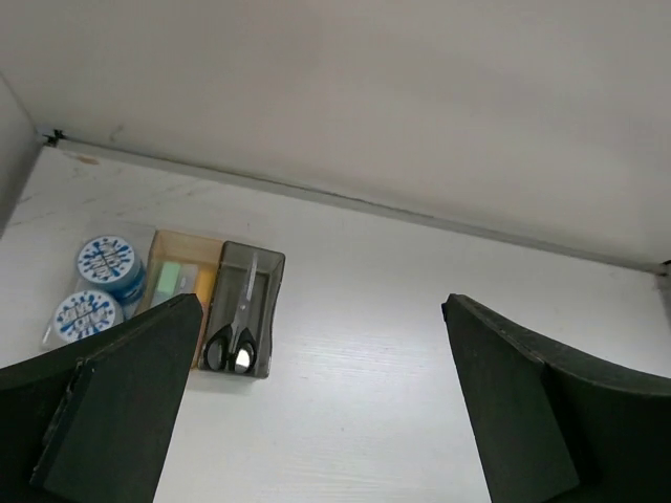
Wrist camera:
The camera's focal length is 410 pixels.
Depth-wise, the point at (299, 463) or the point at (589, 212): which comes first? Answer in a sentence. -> Depth-wise, of the point at (299, 463) and the point at (589, 212), the nearer is the point at (299, 463).
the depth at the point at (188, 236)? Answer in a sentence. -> Measured from the camera, the point at (188, 236) is 0.517 meters away.
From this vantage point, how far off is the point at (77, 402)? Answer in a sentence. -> The point at (77, 402) has a depth from the camera of 0.080 meters.
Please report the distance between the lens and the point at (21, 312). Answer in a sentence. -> The camera sees the point at (21, 312) at a depth of 0.479 meters.
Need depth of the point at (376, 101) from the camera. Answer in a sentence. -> The scene depth at the point at (376, 101) is 0.491 meters.
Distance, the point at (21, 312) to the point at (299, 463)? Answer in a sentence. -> The real-world distance between the point at (21, 312) and the point at (299, 463) is approximately 0.377 meters.
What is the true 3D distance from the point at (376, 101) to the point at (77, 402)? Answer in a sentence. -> Measured in 3D, the distance from the point at (376, 101) to the point at (77, 402) is 0.475 meters.
